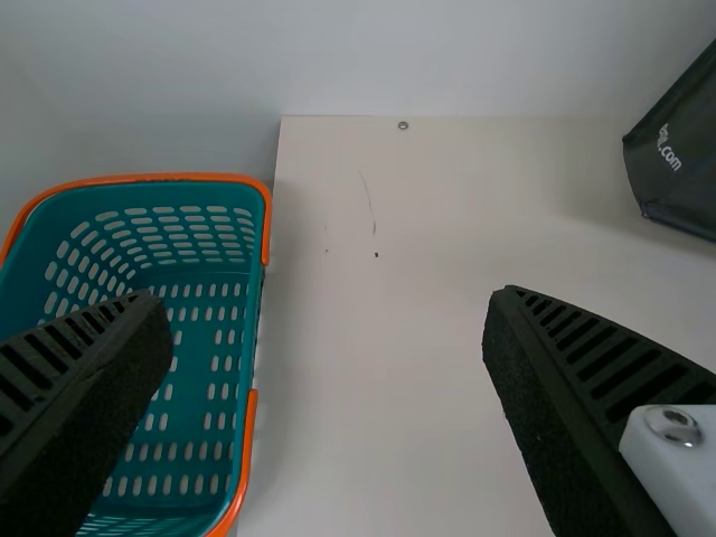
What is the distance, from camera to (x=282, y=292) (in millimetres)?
487

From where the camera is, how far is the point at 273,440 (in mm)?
412

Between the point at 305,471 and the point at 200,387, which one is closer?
the point at 305,471

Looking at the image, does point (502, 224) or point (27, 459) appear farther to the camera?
point (502, 224)

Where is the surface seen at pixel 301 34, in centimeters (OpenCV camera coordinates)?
(-6.7, -27.0, 51.5)

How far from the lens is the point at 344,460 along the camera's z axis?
0.40 m

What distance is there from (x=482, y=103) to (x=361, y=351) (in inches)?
15.13

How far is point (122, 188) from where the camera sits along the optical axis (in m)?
0.49

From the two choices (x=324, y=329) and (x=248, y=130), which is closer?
(x=324, y=329)

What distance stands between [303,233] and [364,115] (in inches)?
8.26

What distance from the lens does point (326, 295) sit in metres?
0.48

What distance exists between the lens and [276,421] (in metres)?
0.42

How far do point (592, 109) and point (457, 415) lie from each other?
1.534 ft

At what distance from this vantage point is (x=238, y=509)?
1.052 feet

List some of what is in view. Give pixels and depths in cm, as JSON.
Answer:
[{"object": "teal basket", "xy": [214, 358], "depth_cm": 57.5}]

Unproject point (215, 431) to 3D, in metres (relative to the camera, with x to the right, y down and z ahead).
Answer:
(-0.164, 0.195, 0.499)

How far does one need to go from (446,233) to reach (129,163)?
0.53 metres

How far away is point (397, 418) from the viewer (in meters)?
0.42
